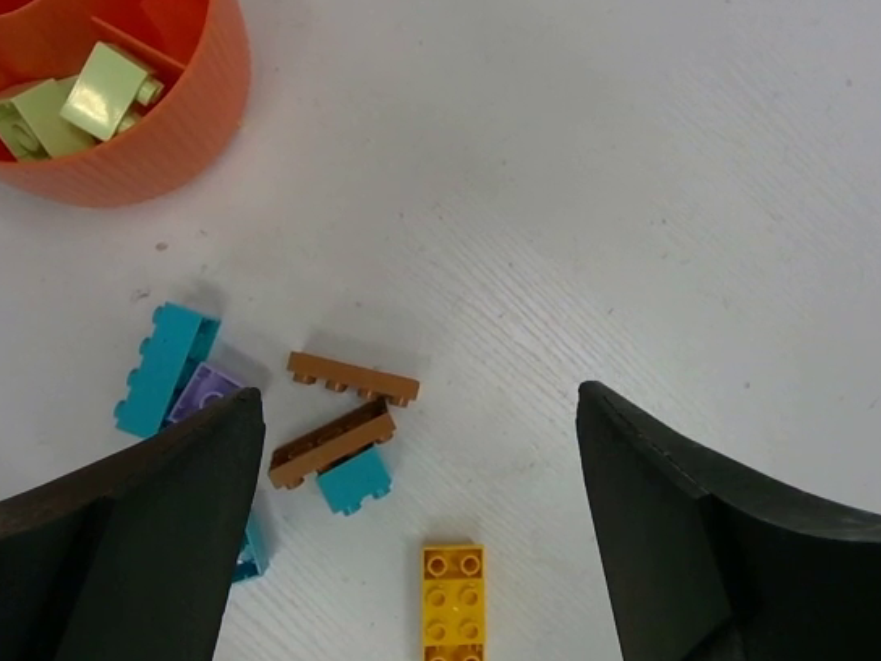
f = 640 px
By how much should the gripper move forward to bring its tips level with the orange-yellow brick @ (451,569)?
Estimated 2.5 centimeters.
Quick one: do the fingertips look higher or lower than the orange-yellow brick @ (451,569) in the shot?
In the shot, the fingertips appear higher than the orange-yellow brick @ (451,569).
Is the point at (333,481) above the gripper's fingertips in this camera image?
No.
